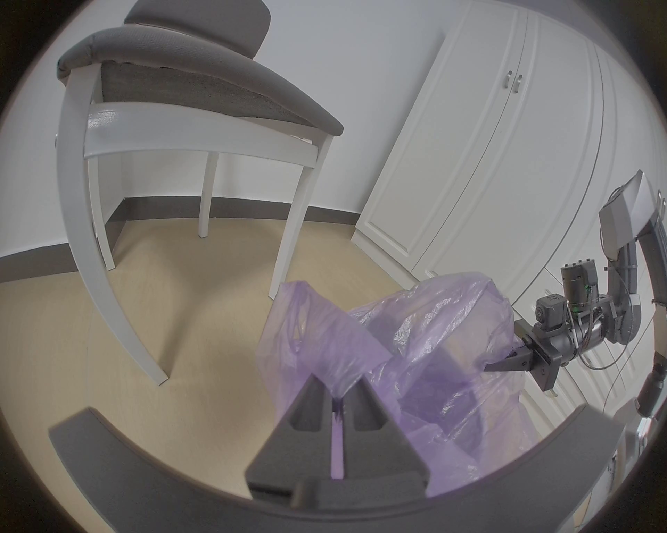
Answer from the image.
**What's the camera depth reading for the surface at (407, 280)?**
80.1 cm

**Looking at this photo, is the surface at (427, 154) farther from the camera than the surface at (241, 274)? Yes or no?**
yes

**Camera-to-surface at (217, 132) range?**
12.6 cm

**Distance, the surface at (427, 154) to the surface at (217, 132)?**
80.6 cm

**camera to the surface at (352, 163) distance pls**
94.5 cm

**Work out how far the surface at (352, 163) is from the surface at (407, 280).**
70.9 cm

